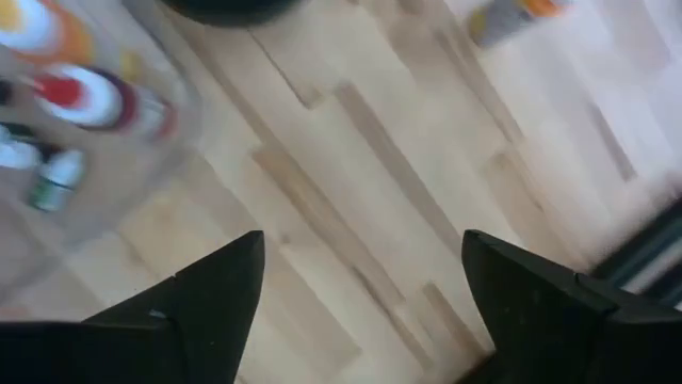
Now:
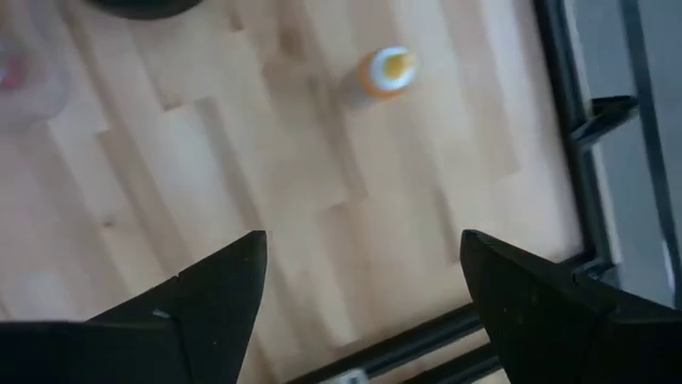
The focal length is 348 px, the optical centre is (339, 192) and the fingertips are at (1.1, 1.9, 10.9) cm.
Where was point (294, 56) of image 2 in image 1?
[415, 13]
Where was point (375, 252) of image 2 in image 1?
[545, 192]
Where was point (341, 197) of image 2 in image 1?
[499, 144]
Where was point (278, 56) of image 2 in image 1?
[401, 18]
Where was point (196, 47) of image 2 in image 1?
[320, 34]
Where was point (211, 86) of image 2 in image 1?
[343, 70]
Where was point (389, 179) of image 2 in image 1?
[542, 113]
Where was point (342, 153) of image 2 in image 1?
[488, 97]
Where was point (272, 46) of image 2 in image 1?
[393, 10]
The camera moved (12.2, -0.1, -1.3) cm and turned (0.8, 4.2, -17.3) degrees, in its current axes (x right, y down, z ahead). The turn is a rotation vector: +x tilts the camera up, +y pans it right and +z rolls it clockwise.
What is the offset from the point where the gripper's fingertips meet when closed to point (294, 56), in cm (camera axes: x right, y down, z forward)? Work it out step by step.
Match in image 1: (415, 13)
Lens distortion: small
Corrected for the turn = (415, 13) rotated by (-0.8, -4.2, 17.3) degrees = (436, 48)
Parallax in x = 436 - 294 = 142 px
Pixels from centre = 436 - 339 = 97 px
Depth = (focal length * move right - pixels from centre * move ahead) / parallax = (348 * 12.2 - 97 * (-1.3)) / 142 = (4245.6 - (-126.1)) / 142 = 4371.7 / 142 = 30.8 cm
Right of the camera = (x - centre x) * depth / focal length = (294 - 339) * 30.8 / 348 = -4.0 cm
Down from the camera = (y - centre y) * depth / focal length = (56 - 192) * 30.8 / 348 = -12.0 cm
From the fingertips = (right, down, depth) - fingertips = (-4.0, -12.0, 30.8) - (1.1, 1.9, 10.9) = (-5.1, -13.9, 19.9) cm
Between the fingers? no
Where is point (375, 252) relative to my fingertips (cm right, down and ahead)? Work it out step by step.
Match in image 1: (545, 192)
Lens distortion: small
Corrected for the turn = (545, 192) rotated by (-0.8, -4.2, 17.3) degrees = (503, 252)
Parallax in x = 503 - 375 = 128 px
Pixels from centre = 503 - 339 = 164 px
Depth = (focal length * move right - pixels from centre * move ahead) / parallax = (348 * 12.2 - 164 * (-1.3)) / 128 = (4245.6 - (-213.2)) / 128 = 4458.8 / 128 = 34.8 cm
Right of the camera = (x - centre x) * depth / focal length = (375 - 339) * 34.8 / 348 = 3.6 cm
Down from the camera = (y - centre y) * depth / focal length = (252 - 192) * 34.8 / 348 = 6.0 cm
From the fingertips = (right, down, depth) - fingertips = (3.6, 6.0, 34.8) - (1.1, 1.9, 10.9) = (2.5, 4.1, 23.9) cm
Between the fingers? no
